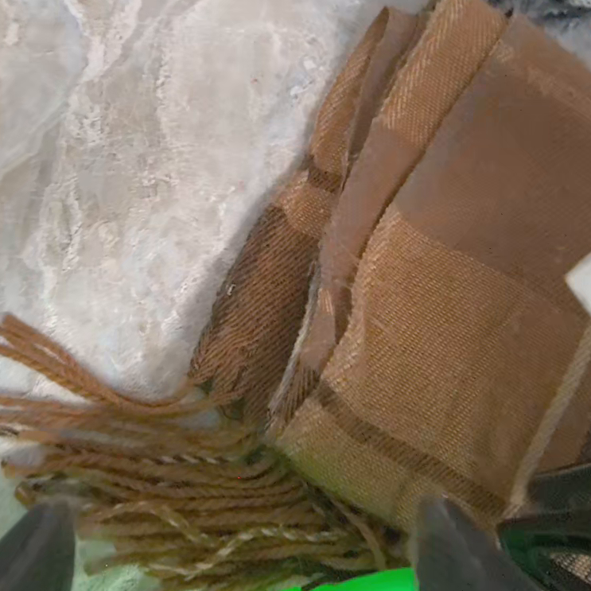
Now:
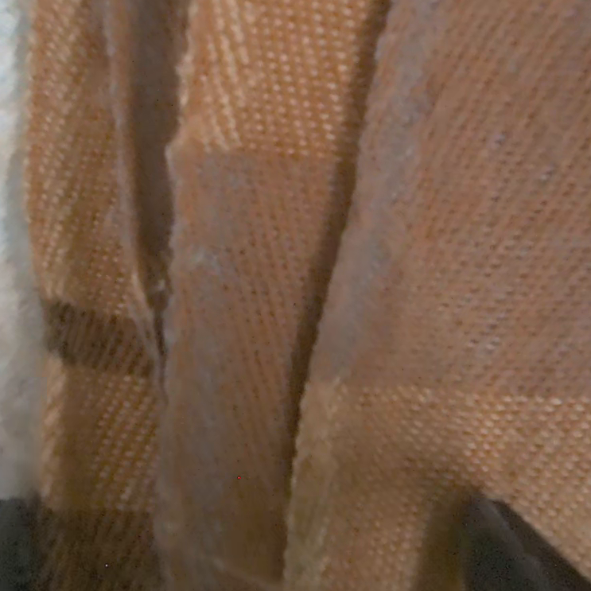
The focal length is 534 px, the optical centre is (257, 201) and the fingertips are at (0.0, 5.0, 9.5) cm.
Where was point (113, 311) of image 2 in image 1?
[326, 169]
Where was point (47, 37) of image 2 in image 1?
[336, 83]
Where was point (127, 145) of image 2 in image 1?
[357, 115]
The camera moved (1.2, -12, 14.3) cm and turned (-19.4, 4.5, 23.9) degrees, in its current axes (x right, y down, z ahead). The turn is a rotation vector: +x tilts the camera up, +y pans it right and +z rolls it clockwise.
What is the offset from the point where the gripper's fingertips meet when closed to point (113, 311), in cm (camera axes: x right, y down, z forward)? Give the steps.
Same point in image 1: (326, 169)
Lens distortion: small
With the camera's turn undone = (326, 169) rotated by (19.4, -4.5, -23.9) degrees = (229, -37)
Disparity in y = -37 − 311 = -348 px
Pixels from centre = -37 − 201 = -238 px
Depth = (focal length × move down − pixels from centre × move ahead) / disparity = (534 × (-12) − (-238) × 14.3) / (-348) = (-6408 − (-3403.4)) / (-348) = -3004.6 / (-348) = 8.6 cm
Right of the camera = (x − centre x) × depth / focal length = (113 − 257) × 8.6 / 534 = -2.3 cm
Down from the camera = (y − centre y) × depth / focal length = (311 − 201) × 8.6 / 534 = 1.8 cm
Offset = (right, down, depth) − fingertips = (-2.3, 1.8, 8.6) − (0.0, 5.0, 9.5) = (-2.3, -3.2, -0.9) cm
Is that point where the fingertips would close? no
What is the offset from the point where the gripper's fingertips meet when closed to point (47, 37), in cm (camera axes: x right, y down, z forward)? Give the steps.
Same point in image 1: (336, 83)
Lens distortion: small
With the camera's turn undone = (336, 83) rotated by (19.4, -4.5, -23.9) degrees = (199, -142)
Disparity in y = -142 − 37 = -179 px
Pixels from centre = -142 − 201 = -343 px
Depth = (focal length × move down − pixels from centre × move ahead) / disparity = (534 × (-12) − (-343) × 14.3) / (-179) = (-6408 − (-4904.9)) / (-179) = -1503.1 / (-179) = 8.4 cm
Right of the camera ≈ -3.3 cm
Down from the camera ≈ -2.4 cm
Offset = (right, down, depth) − fingertips = (-3.3, -2.4, 8.4) − (0.0, 5.0, 9.5) = (-3.3, -7.4, -1.1) cm
Is that point where the fingertips would close? no
